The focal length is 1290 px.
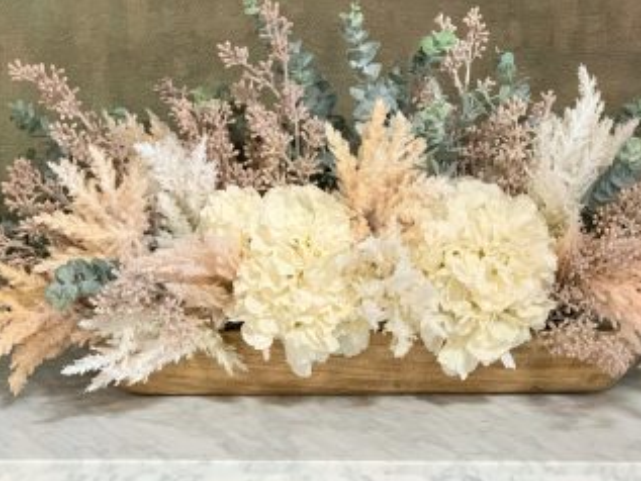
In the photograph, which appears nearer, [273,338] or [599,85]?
[273,338]

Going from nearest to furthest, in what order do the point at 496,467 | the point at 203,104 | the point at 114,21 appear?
1. the point at 496,467
2. the point at 203,104
3. the point at 114,21

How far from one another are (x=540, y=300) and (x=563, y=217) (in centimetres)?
9

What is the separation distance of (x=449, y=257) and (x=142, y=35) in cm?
56

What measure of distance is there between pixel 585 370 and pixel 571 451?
0.51ft

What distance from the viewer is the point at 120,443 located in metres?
1.20

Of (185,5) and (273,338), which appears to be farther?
(185,5)

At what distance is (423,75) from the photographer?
1341 millimetres

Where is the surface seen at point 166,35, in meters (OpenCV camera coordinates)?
(-0.19, -0.25, 1.57)

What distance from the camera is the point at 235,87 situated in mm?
1340

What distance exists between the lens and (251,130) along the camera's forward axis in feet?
4.30

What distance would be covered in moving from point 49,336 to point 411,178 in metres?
0.39

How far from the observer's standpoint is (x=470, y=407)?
50.2 inches

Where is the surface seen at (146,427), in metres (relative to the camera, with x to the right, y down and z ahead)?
(-0.16, 0.18, 1.24)

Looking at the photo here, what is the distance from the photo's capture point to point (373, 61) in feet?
4.43

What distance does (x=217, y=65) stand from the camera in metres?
1.57

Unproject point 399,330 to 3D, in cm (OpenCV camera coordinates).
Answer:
(7, 8, 123)

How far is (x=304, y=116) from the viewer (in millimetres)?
1301

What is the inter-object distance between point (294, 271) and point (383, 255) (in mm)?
86

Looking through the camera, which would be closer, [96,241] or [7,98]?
[96,241]

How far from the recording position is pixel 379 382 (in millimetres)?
1302

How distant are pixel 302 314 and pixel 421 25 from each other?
48 cm

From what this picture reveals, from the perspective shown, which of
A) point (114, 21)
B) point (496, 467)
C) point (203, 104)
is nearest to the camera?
point (496, 467)
